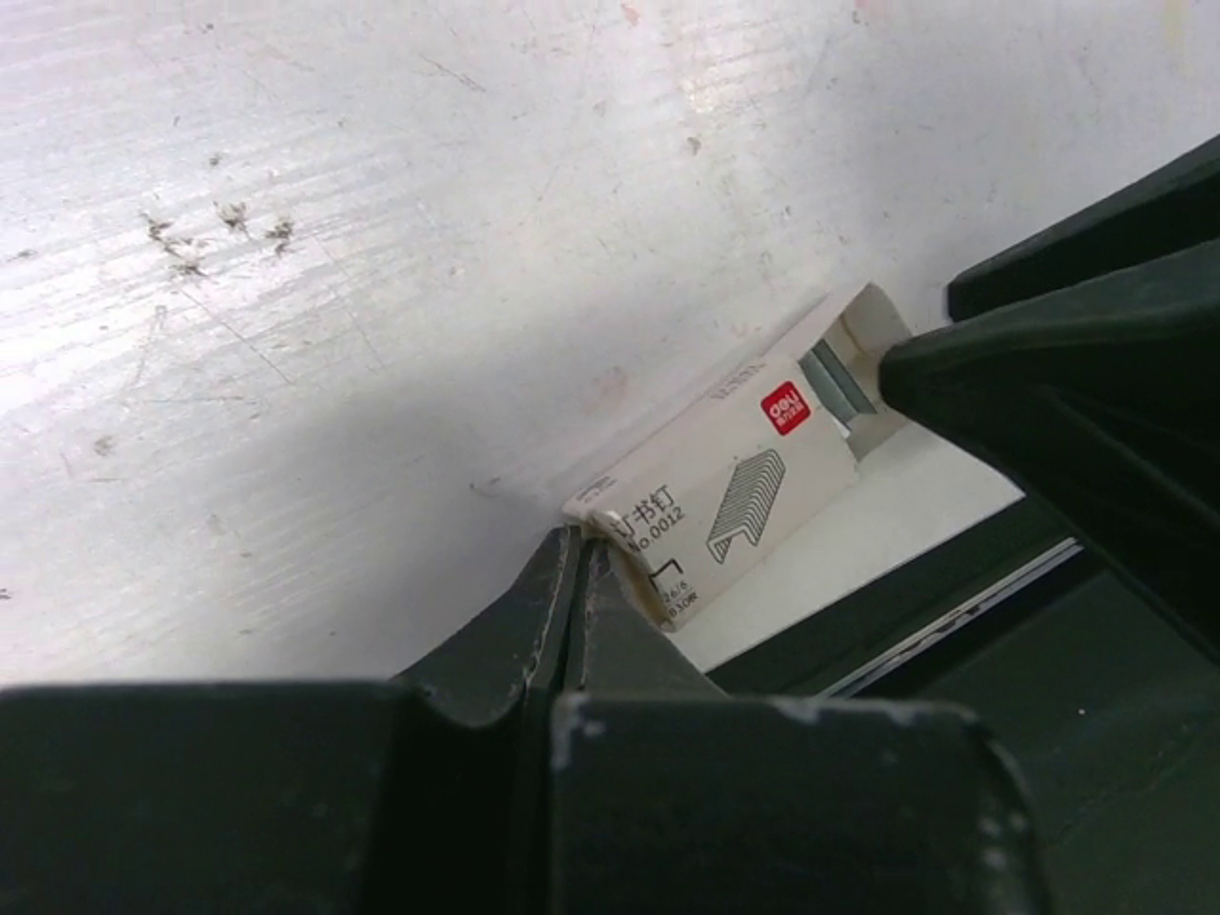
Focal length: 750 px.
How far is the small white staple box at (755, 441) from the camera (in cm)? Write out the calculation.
Actual size ≈ 3.2 cm
Edges: (713, 388), (813, 513)
Apparent size = √((813 − 713)² + (513 − 388)²) = 160 px
Distance from the camera = focal length × actual size ÷ apparent size = 750 × 3.2 ÷ 160 = 15.0 cm
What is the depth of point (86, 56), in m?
0.117
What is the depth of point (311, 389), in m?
0.133
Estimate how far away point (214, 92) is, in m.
0.123
